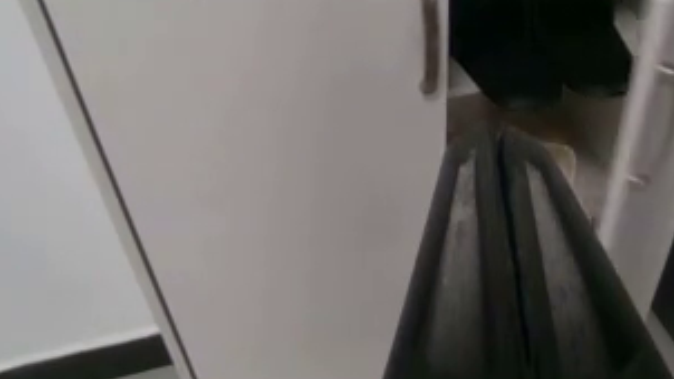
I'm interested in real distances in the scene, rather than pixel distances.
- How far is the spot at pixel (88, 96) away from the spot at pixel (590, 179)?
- about 58 cm
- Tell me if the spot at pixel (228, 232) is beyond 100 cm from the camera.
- no
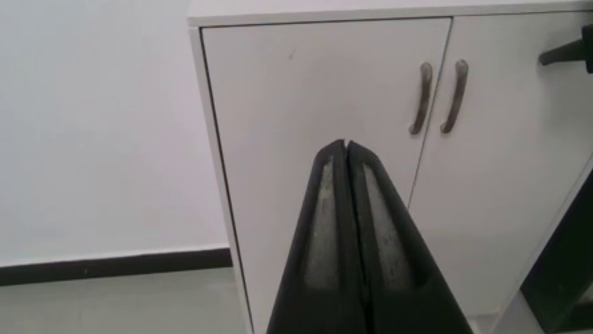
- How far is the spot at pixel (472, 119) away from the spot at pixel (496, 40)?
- about 11 cm
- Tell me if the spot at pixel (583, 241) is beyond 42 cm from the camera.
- yes
